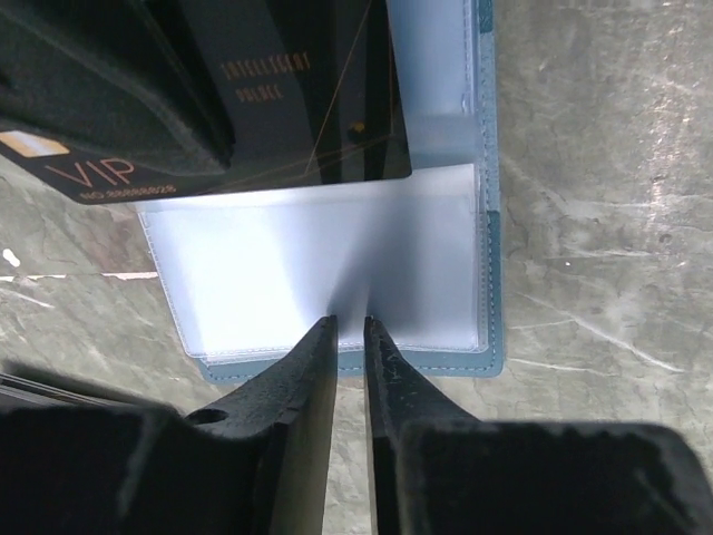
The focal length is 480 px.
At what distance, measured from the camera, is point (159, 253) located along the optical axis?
14.9 centimetres

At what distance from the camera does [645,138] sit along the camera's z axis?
110 millimetres

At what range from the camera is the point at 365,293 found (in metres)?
0.14

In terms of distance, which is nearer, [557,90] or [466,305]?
[557,90]

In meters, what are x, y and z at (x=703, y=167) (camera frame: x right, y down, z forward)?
(0.082, -0.024, 0.111)

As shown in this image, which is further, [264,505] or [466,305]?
[466,305]

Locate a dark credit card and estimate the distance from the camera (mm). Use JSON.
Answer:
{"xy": [347, 112], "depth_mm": 92}

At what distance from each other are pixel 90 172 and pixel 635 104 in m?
0.12

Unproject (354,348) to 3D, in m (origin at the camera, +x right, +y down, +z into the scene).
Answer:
(0.000, 0.026, 0.153)

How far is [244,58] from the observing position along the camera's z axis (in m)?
0.08

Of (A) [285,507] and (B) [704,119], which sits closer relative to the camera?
(A) [285,507]

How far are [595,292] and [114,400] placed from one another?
19.6 cm

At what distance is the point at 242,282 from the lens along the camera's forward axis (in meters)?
0.15

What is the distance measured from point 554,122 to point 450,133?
0.03 metres

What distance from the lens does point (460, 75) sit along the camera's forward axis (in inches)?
4.25

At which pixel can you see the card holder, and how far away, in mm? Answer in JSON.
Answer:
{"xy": [489, 280], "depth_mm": 135}

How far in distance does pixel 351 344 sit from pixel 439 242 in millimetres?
45

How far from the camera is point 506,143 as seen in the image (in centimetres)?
11.8

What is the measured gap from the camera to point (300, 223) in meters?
0.13
